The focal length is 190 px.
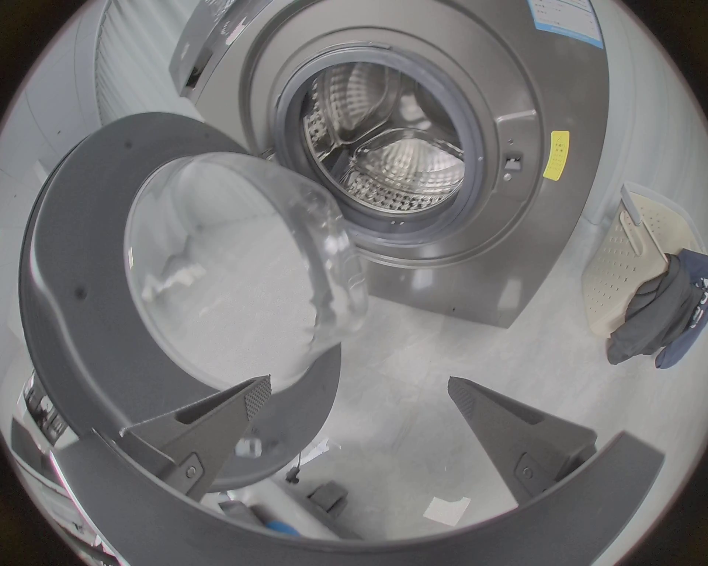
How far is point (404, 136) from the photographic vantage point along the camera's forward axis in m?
0.429

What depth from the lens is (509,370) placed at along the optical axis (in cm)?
39.1

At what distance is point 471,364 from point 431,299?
21.1 cm

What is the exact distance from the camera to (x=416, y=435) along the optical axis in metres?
0.403

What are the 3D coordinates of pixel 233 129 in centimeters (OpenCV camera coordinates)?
(-23.0, -29.3, 26.6)

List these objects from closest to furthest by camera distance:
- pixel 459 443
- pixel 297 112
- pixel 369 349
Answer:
pixel 297 112, pixel 459 443, pixel 369 349

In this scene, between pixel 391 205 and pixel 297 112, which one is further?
pixel 391 205

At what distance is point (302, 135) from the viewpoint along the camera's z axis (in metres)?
0.272

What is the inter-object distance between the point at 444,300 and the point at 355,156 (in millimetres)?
499

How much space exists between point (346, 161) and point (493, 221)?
47.0 centimetres

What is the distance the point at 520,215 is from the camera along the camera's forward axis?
190mm

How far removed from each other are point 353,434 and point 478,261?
21.45 inches

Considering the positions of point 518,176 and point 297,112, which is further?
point 297,112

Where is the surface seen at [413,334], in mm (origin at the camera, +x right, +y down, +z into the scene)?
(180, 157, 562)

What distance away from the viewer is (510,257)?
0.818 feet

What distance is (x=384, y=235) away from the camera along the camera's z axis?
0.373m

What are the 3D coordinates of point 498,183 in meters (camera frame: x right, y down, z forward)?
(0.170, -0.118, 0.178)

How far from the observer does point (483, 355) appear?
17.47 inches

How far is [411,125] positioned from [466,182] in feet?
1.107

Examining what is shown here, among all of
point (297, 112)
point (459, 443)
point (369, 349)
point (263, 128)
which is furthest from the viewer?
point (369, 349)

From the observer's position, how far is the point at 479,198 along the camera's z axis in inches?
8.21

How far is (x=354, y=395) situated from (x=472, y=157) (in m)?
0.612
